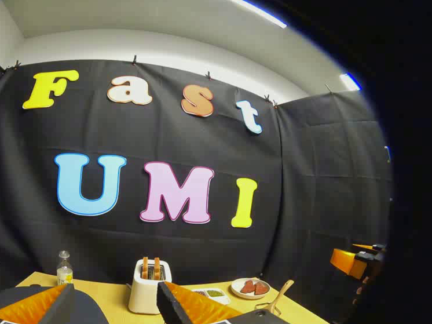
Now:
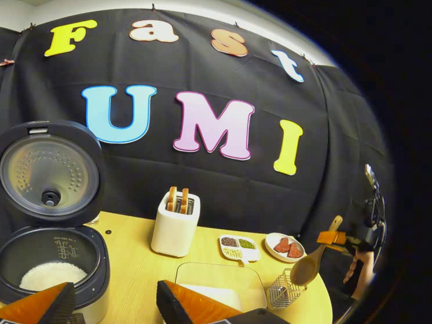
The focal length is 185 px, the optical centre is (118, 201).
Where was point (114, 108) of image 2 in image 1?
[86, 178]
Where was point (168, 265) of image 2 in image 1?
[150, 321]
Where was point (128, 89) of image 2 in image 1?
[100, 159]
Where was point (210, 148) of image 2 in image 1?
[174, 217]
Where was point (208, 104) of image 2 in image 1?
[173, 173]
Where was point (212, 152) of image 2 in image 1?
[176, 220]
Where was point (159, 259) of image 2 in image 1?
[140, 318]
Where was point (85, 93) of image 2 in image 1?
[58, 159]
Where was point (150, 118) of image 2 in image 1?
[119, 190]
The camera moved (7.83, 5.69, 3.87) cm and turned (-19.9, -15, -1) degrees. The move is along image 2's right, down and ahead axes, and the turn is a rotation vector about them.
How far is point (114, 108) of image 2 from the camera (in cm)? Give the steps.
Match in image 1: (86, 178)
Lens distortion: too large to triangulate
Estimated depth ≈ 69.9 cm
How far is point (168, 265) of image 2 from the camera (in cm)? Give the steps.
Match in image 1: (150, 321)
Lens distortion: too large to triangulate
Estimated depth ≈ 49.2 cm
